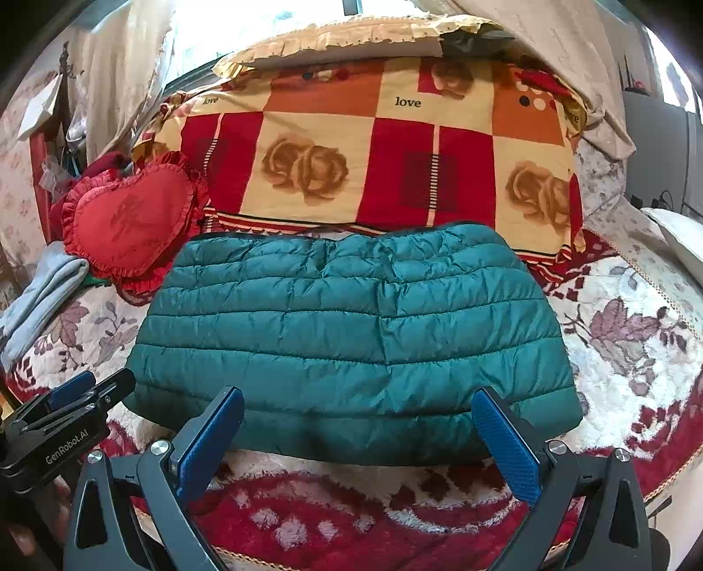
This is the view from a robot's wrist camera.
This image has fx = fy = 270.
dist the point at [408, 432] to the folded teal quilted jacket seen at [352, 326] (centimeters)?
9.2 cm
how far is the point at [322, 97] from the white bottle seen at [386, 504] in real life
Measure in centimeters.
not in this picture
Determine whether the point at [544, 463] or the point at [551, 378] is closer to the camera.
the point at [544, 463]
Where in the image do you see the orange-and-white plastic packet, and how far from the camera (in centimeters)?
orange-and-white plastic packet not visible
